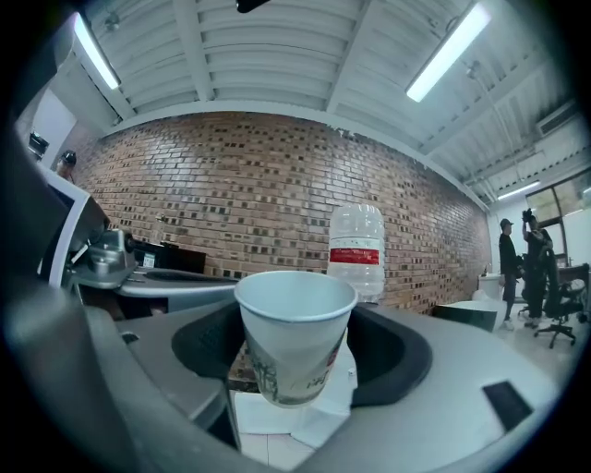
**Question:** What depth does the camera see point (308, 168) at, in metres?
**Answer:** 1.079 m

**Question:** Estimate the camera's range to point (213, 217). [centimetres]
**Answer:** 88.6 cm

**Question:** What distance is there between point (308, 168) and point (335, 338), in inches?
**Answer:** 46.2 in

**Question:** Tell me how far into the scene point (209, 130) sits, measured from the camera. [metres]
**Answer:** 1.021 m

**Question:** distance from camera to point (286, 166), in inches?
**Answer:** 41.4 in

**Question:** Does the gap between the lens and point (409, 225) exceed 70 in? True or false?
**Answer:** false

